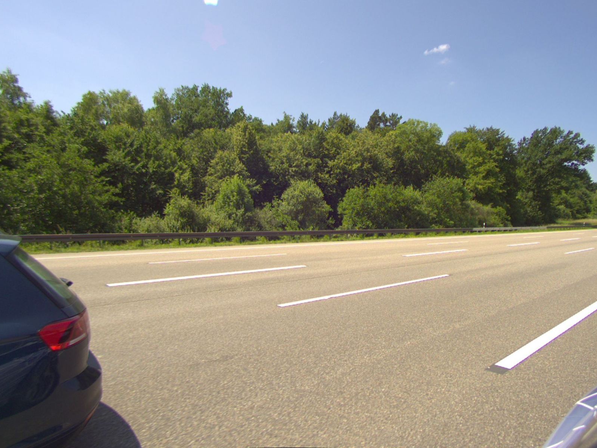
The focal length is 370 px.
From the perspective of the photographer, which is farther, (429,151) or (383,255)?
(429,151)

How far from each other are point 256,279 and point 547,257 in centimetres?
1283

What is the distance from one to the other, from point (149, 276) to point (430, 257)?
35.6ft

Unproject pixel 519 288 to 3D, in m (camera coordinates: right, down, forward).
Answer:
(4.90, 1.38, 8.33)

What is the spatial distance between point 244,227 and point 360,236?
962 cm

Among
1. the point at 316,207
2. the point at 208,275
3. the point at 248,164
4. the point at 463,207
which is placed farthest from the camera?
the point at 463,207

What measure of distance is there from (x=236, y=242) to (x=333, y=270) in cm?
1278

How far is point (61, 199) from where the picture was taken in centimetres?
2111

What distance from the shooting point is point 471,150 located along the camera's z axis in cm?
7083

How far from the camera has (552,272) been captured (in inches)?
432

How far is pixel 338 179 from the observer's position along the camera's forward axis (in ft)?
160

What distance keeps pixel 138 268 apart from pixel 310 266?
5.26 meters

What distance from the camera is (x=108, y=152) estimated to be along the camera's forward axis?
106ft

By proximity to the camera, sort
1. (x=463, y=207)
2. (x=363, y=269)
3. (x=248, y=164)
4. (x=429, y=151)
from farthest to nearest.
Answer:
(x=429, y=151) → (x=463, y=207) → (x=248, y=164) → (x=363, y=269)

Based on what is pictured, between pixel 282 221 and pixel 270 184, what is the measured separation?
13.5 meters

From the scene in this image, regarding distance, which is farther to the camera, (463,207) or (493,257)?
(463,207)

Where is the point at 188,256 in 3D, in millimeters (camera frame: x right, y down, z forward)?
(-4432, 1251, 14817)

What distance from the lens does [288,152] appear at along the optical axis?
4479cm

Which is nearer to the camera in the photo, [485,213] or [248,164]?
[248,164]

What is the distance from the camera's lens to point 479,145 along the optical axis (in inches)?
2758

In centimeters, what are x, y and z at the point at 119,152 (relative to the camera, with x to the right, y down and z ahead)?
(-1533, -592, 3141)

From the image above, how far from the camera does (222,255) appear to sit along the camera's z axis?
1511 cm

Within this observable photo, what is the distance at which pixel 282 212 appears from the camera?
106 ft
